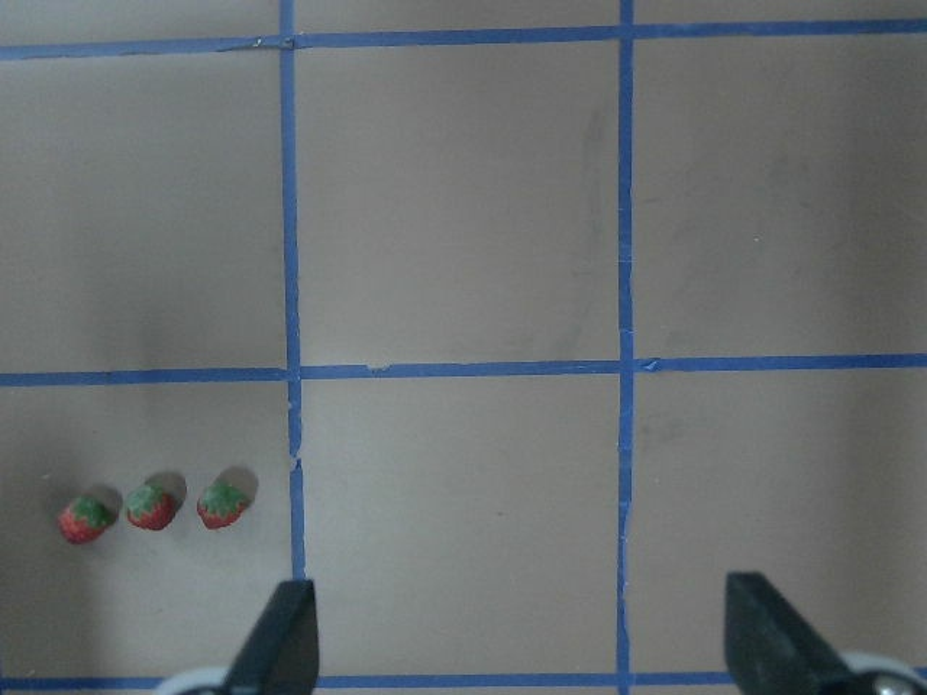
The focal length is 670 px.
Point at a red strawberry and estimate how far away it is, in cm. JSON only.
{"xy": [84, 517], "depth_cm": 47.8}
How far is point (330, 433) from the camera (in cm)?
49.9
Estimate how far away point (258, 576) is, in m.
0.51
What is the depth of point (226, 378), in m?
0.50
